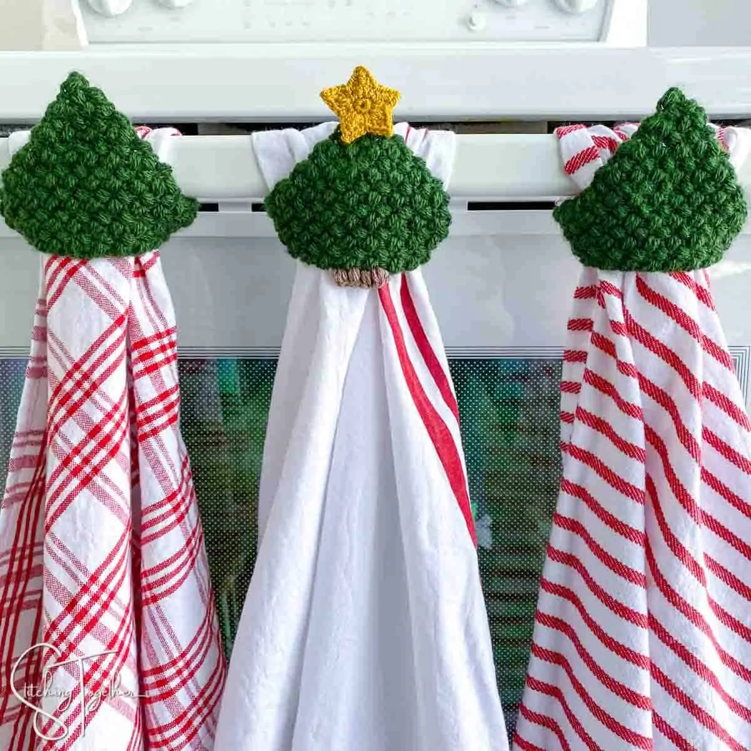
> Distance of the crochet christmas tree topper at (361,194) from the lens?
around 25.2 in
> From the viewpoint of this shot, is the yellow crochet star under 60 in away? Answer yes or no.
yes
> At what distance from the camera does the brown crochet tree trunk appear?
around 26.1 in
> Which one is deeper in the image, pixel (550,419) or pixel (107,127)?
pixel (550,419)
> Not the pixel distance, the real one: how far is the brown crochet tree trunk at (360,277) from the yellow crochet star at (362,106)?
around 4.0 in
> For this image, determine the depth of pixel (303,84).
around 31.6 in
> Report the depth value at pixel (175,81).
around 31.5 in
